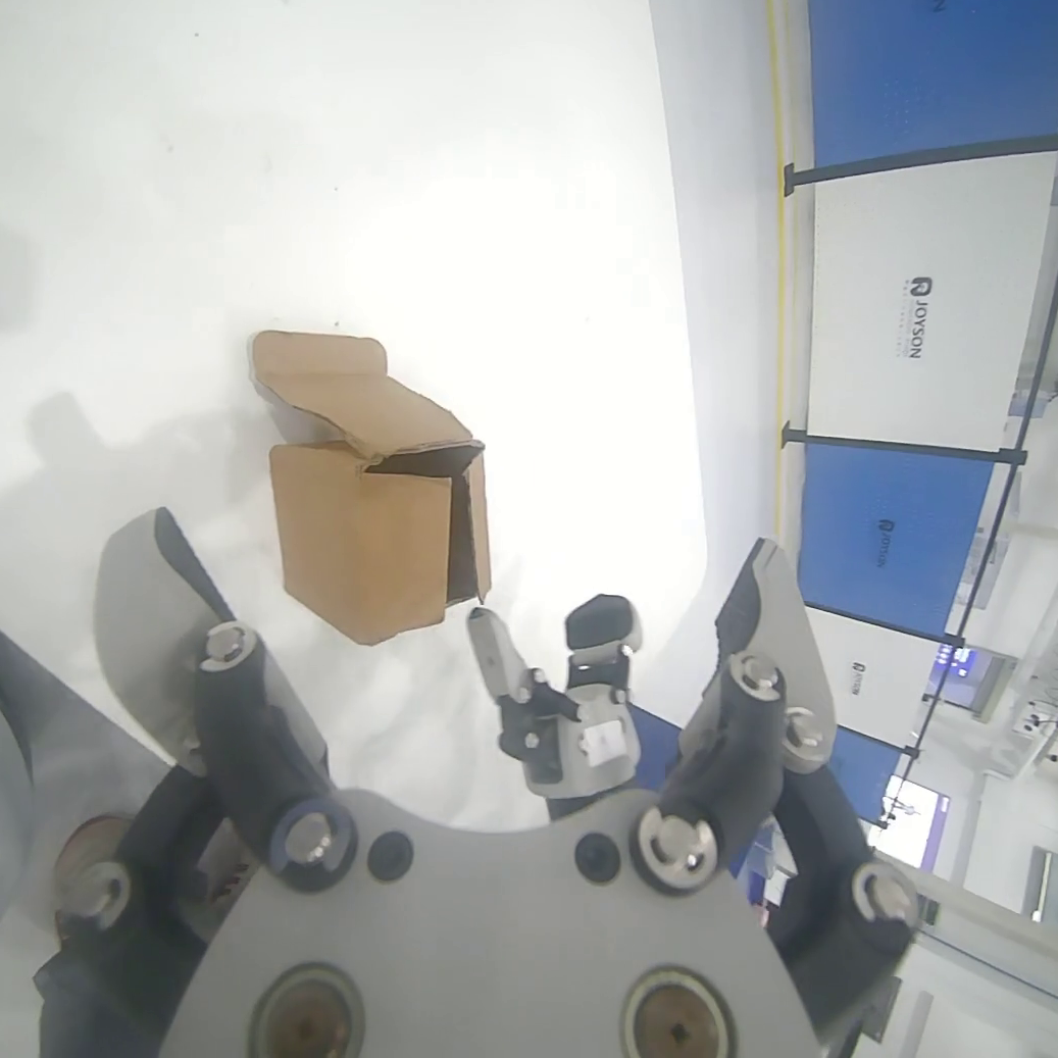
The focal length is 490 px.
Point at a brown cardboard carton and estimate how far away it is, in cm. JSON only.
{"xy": [384, 506], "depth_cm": 21.0}
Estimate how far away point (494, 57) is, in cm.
29.3
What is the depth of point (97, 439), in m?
0.195
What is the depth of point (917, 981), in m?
4.675
